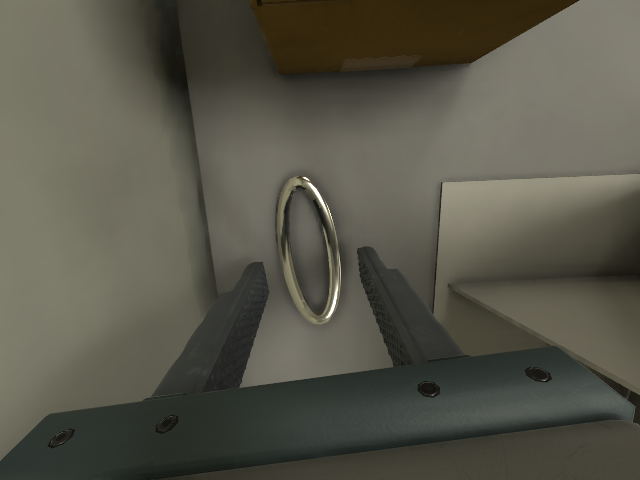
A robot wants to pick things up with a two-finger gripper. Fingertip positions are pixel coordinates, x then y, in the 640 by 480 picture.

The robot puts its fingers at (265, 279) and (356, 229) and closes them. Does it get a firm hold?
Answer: Yes

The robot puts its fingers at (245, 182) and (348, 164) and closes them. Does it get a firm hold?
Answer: No

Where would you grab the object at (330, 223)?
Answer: [[267, 258], [353, 250]]

